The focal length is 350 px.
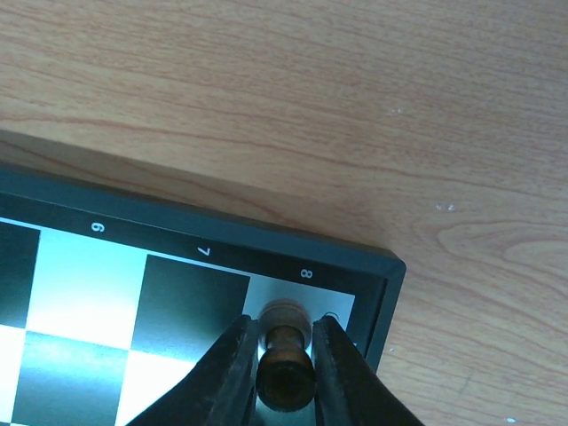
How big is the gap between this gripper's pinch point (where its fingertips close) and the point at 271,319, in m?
0.006

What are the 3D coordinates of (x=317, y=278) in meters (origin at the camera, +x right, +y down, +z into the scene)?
(0.010, 0.020, 0.107)

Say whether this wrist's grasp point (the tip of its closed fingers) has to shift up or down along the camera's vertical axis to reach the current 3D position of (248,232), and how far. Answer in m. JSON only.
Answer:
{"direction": "up", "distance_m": 0.028}

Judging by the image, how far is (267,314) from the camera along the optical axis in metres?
0.101

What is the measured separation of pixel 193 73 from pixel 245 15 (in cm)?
2.5

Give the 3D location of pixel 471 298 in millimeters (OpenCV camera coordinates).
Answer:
(69, 32, 127)

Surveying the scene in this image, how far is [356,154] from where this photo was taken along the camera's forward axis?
0.118m

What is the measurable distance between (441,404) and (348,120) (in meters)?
0.113

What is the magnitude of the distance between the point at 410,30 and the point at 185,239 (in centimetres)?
9.8

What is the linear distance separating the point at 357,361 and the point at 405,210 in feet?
0.228

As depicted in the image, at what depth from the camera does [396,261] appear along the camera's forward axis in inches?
4.25

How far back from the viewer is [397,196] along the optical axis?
0.121 m

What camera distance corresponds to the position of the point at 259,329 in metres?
0.097

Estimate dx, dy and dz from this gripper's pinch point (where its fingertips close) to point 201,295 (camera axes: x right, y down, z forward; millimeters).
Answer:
(-27, -9, 11)

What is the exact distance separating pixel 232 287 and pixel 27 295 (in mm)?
62

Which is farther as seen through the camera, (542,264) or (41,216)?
(542,264)

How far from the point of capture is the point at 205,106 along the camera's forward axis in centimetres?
11.4

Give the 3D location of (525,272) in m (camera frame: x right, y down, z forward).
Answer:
(0.089, 0.022, 0.126)

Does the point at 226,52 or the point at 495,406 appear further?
the point at 495,406

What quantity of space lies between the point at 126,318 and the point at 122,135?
2.31 inches

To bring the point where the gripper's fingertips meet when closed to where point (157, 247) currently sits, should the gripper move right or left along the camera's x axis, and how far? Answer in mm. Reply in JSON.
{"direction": "left", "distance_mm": 39}

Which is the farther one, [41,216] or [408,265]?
[408,265]

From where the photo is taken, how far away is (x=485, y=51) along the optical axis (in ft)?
0.377

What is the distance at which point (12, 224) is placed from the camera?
101 mm

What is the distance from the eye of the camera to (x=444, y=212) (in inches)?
4.81
